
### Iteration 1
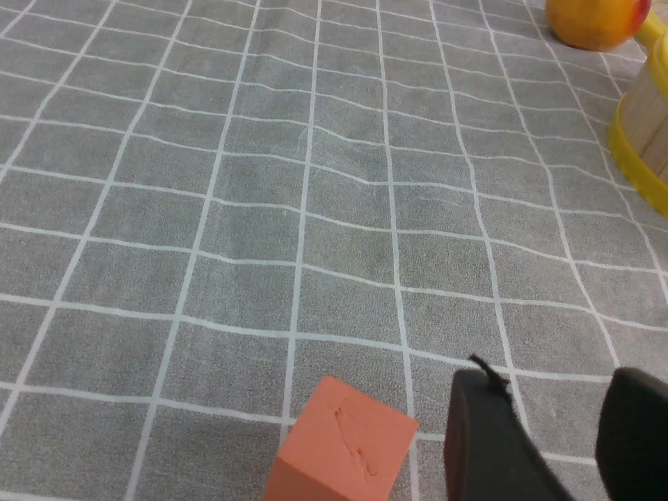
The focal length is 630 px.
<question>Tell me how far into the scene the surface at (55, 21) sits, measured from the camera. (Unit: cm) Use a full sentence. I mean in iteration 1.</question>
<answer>The surface at (55, 21) is at a depth of 40.6 cm.</answer>
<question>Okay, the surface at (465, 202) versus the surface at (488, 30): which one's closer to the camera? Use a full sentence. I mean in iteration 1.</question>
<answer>Of the surface at (465, 202) and the surface at (488, 30), the lower depth value goes to the surface at (465, 202).</answer>

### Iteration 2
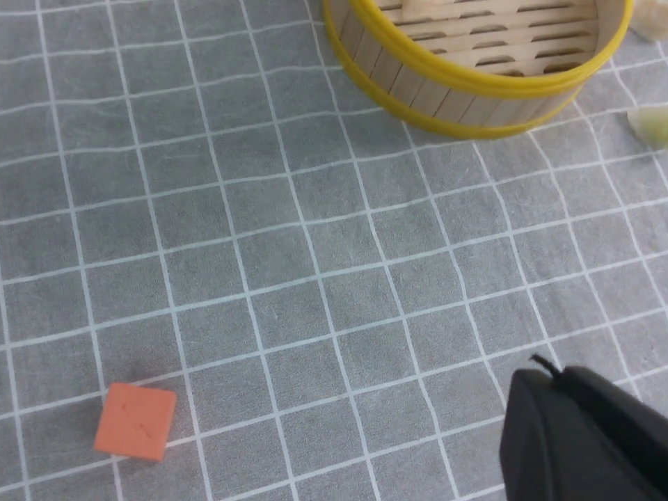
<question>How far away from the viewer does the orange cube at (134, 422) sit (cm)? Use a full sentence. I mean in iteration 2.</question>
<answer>The orange cube at (134, 422) lies at roughly 33.7 cm from the camera.</answer>
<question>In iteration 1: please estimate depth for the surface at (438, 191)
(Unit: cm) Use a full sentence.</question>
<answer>The image puts the surface at (438, 191) at a depth of 36.0 cm.</answer>
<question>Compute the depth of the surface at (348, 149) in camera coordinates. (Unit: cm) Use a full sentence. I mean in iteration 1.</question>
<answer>Along the camera's viewing axis, the surface at (348, 149) is 37.2 cm out.</answer>
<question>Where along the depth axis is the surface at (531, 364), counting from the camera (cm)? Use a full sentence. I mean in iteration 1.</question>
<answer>Relative to the camera, the surface at (531, 364) sits at a depth of 28.0 cm.</answer>
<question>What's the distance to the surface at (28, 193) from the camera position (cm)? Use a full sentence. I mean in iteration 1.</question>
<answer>The scene depth at the surface at (28, 193) is 28.6 cm.</answer>
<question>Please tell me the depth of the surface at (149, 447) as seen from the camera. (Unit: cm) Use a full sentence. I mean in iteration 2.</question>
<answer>The depth of the surface at (149, 447) is 33.4 cm.</answer>
